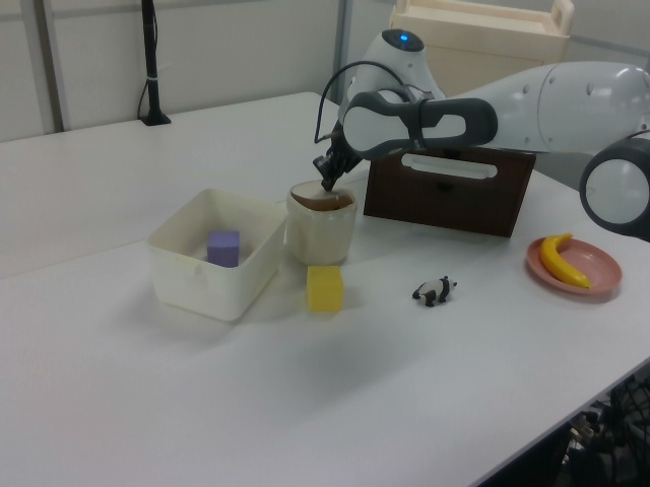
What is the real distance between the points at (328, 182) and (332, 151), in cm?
9.7
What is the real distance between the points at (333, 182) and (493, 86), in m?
0.471
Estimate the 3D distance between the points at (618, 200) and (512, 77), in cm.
23.5
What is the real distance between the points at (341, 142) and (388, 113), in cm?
23.1
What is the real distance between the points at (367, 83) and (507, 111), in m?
0.282
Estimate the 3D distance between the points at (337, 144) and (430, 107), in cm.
30.3
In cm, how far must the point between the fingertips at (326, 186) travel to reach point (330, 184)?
2.4
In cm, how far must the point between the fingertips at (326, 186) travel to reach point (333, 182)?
2.5
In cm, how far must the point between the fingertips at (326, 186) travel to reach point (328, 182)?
2.7
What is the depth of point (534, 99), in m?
0.745
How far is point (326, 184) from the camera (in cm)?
120.2
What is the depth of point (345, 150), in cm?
109.7
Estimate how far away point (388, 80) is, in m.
0.963
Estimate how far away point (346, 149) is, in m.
1.094
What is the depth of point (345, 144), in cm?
108.7
